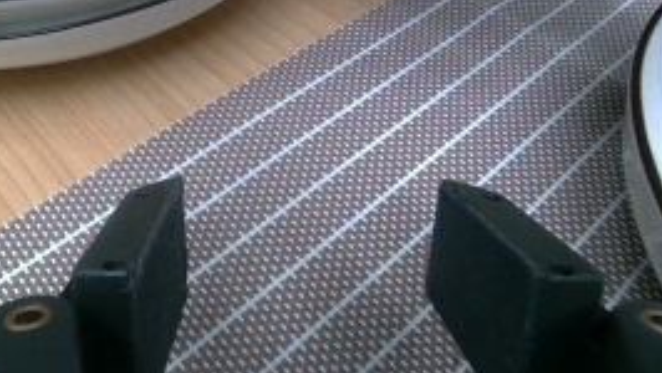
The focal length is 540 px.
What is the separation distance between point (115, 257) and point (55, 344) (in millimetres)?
14

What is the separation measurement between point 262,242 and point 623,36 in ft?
0.448

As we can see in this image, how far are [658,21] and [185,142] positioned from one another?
0.112m

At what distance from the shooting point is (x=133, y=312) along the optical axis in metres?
0.062

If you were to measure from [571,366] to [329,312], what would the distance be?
5.2cm

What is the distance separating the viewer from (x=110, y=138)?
13.2cm

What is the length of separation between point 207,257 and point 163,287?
0.040 meters

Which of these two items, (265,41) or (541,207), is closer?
(541,207)

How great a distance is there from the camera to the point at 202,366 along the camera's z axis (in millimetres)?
104

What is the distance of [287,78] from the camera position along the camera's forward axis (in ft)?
0.501

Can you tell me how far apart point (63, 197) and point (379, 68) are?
93 mm

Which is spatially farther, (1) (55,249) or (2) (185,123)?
(2) (185,123)

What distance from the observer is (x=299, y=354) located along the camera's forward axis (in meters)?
0.108

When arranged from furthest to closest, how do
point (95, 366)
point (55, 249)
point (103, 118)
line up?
point (103, 118) → point (55, 249) → point (95, 366)

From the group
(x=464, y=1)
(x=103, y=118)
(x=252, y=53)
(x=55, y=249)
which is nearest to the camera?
(x=55, y=249)

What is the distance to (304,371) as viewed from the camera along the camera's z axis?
4.20 inches

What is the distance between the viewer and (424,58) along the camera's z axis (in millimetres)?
165

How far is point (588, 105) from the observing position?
163mm

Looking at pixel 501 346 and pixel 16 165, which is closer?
pixel 501 346

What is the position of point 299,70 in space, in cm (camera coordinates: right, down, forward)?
(-0.9, -3.3, 15.5)

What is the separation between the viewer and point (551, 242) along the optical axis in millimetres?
75

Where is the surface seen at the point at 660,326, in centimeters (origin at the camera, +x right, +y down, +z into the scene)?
(3.6, 1.6, 6.5)

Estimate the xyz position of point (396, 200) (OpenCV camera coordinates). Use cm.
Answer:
(1.5, 0.3, 13.4)
